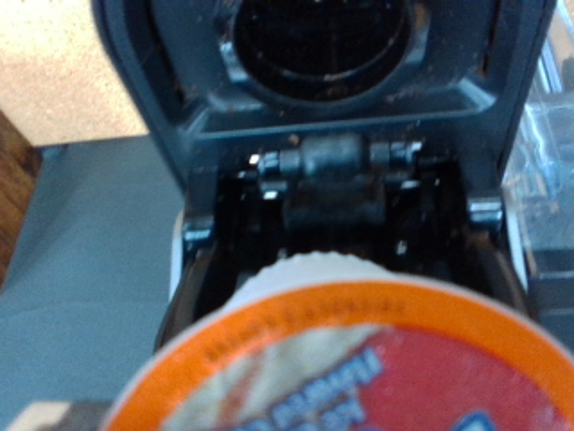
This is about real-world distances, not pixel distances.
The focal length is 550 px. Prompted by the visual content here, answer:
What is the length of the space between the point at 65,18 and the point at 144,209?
0.600ft

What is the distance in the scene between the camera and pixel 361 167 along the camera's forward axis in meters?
0.184

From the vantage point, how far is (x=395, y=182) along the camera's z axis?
18.6 centimetres

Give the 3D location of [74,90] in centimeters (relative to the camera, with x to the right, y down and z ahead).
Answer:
(-21.9, -12.3, 54.6)

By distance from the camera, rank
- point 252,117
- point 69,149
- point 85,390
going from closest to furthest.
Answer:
point 252,117, point 85,390, point 69,149

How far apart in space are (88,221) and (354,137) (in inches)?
17.08

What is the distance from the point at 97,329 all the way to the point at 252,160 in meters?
0.346

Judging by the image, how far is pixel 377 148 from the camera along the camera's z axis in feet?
0.604

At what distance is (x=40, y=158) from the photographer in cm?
62.3

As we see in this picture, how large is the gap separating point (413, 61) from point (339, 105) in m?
0.025

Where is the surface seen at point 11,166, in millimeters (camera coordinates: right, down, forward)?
(-297, -51, 578)

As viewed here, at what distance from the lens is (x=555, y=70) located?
1.031 ft

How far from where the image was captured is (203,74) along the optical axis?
0.171 metres

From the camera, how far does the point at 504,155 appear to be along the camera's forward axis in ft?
0.620

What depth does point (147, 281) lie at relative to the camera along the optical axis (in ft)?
1.633

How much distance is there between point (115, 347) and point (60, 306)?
77 millimetres

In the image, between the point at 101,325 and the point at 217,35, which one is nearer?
the point at 217,35

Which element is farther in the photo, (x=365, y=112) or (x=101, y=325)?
(x=101, y=325)

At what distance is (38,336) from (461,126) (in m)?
0.441

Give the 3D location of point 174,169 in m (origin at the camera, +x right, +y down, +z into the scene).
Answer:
(-0.043, -0.016, 0.195)

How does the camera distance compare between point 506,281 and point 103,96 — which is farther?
point 103,96

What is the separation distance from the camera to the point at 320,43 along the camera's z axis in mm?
168

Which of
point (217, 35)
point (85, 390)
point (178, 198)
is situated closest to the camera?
point (217, 35)
